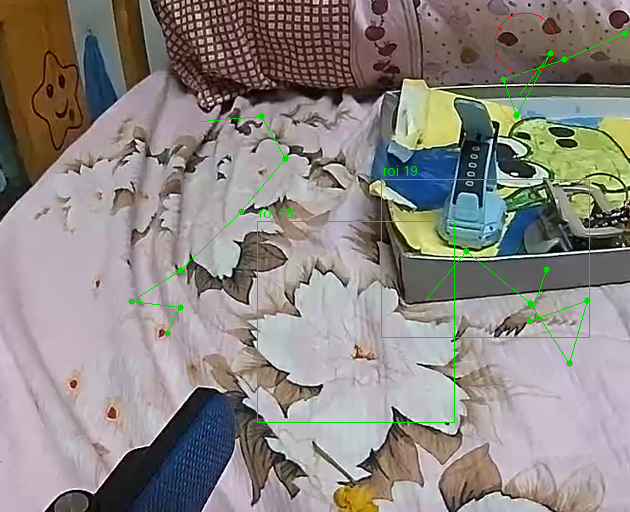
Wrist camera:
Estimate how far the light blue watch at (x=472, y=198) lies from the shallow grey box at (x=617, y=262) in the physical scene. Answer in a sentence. Going straight from the shallow grey box at (x=617, y=262) to the light blue watch at (x=472, y=198) covers 98 mm.
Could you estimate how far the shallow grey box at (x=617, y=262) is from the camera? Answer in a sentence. The camera depth at the shallow grey box at (x=617, y=262) is 269 mm.
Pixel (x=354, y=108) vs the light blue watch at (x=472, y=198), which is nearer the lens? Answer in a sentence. Between pixel (x=354, y=108) and the light blue watch at (x=472, y=198), the one closer to the camera is the light blue watch at (x=472, y=198).
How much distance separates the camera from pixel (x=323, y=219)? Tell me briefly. In camera coordinates, pixel (x=323, y=219) has a depth of 371 mm.
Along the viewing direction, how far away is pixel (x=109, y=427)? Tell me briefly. The camera depth at pixel (x=109, y=427) is 242 mm.
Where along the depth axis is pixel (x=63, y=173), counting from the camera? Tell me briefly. The depth of pixel (x=63, y=173) is 404 mm.
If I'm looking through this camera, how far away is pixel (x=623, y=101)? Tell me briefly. The camera depth at pixel (x=623, y=101) is 443 mm.
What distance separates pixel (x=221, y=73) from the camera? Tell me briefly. Pixel (x=221, y=73) appears at a camera distance of 532 mm.
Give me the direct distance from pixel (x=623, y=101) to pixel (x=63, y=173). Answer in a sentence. A straight line from pixel (x=623, y=101) to pixel (x=63, y=173) would be 530 mm long.
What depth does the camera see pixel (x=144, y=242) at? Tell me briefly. The z-distance from the camera to pixel (x=144, y=242) is 348 mm.
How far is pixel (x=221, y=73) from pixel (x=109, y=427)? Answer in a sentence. The real-world distance between pixel (x=221, y=73) and pixel (x=109, y=427) is approximately 399 mm.
